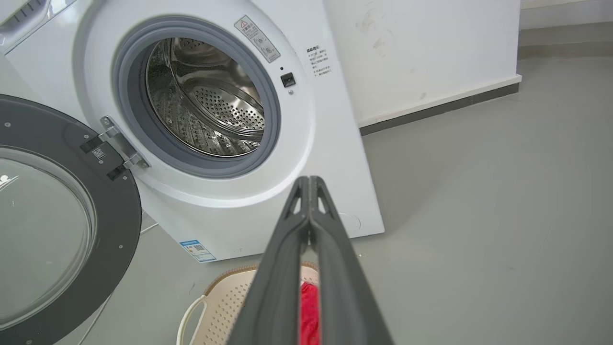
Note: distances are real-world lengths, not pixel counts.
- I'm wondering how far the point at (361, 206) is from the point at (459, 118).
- About 70.4 centimetres
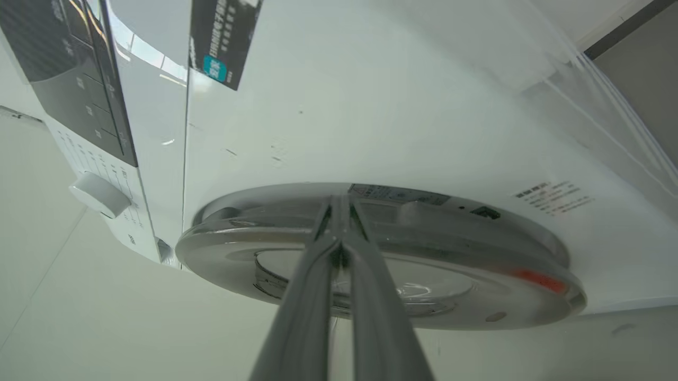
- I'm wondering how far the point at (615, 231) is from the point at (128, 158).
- About 40.6 centimetres
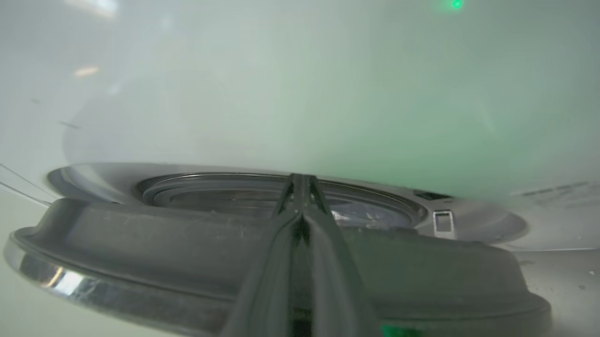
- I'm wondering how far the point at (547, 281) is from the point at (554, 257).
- About 4.7 centimetres
